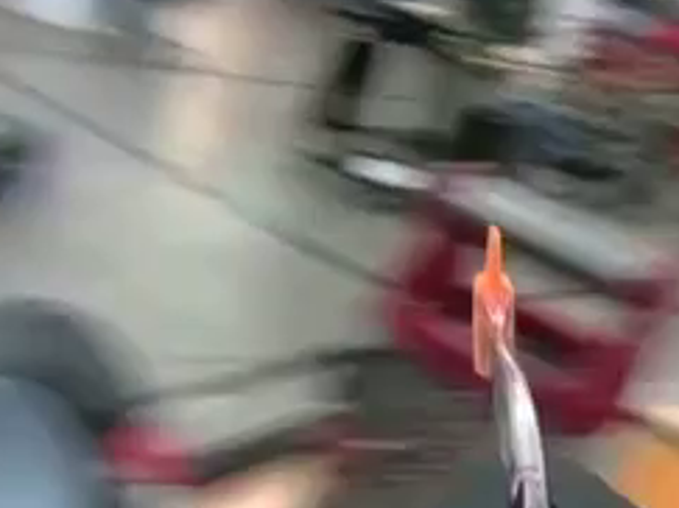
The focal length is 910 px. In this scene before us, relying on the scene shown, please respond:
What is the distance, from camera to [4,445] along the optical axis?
0.344 m

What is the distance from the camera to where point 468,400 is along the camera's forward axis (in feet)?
1.118

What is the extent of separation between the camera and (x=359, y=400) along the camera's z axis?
0.371 meters

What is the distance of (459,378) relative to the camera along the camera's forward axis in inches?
13.47

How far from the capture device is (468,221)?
365 mm

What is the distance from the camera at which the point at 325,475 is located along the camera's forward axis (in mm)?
385

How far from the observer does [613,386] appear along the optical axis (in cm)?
32.9

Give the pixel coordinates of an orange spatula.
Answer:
(490, 308)
